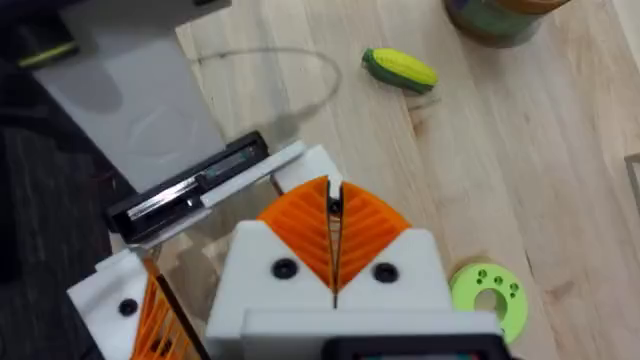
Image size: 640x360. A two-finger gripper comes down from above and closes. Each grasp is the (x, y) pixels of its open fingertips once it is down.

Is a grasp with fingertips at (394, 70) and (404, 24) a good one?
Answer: No

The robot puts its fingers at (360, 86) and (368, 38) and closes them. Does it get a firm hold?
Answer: Yes

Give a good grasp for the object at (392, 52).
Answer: [[388, 99], [406, 46]]

